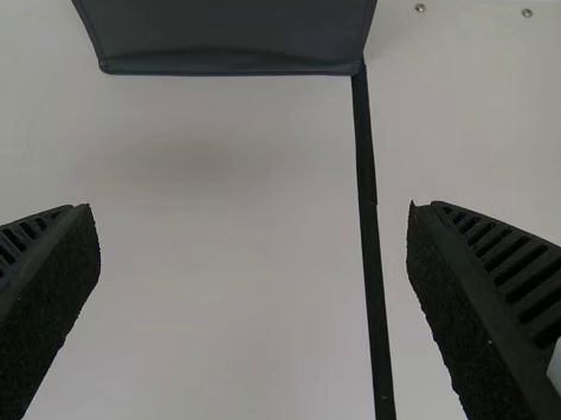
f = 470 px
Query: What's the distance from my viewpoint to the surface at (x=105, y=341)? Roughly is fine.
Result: The camera is 41 cm from the surface at (x=105, y=341).
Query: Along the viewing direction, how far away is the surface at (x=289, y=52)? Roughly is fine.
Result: The camera is 50 cm from the surface at (x=289, y=52).
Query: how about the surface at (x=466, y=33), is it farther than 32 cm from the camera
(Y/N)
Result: Y
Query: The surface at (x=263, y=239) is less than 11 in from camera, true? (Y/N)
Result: N
